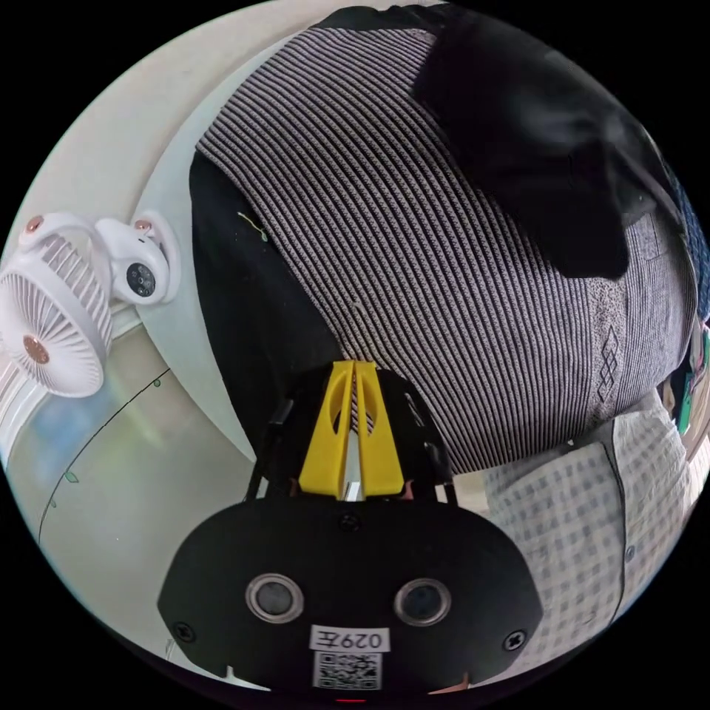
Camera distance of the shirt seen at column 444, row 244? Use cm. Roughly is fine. Its depth is about 12 centimetres.
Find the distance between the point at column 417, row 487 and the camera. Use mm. Around 60 millimetres.
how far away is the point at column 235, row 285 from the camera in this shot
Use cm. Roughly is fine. Somewhere near 15 centimetres.
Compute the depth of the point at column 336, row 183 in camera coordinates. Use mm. 108 millimetres from the camera.
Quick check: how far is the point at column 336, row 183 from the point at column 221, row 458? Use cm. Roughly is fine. Around 54 centimetres, point to point.
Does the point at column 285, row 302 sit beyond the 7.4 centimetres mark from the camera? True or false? true
